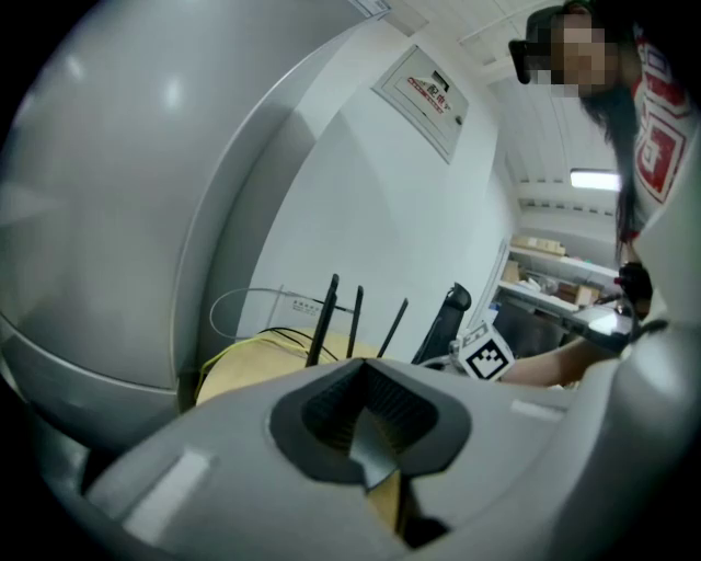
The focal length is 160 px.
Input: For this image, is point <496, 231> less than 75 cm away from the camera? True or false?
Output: False.
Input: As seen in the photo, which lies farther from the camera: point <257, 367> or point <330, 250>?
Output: Point <330, 250>.
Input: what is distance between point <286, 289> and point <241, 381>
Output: About 31.1 cm.
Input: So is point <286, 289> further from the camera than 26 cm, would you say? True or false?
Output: True.
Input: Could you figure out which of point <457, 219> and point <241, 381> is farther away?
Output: Point <457, 219>.
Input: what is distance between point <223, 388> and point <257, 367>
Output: About 8.0 cm.
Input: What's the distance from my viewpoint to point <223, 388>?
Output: About 18.2 cm.
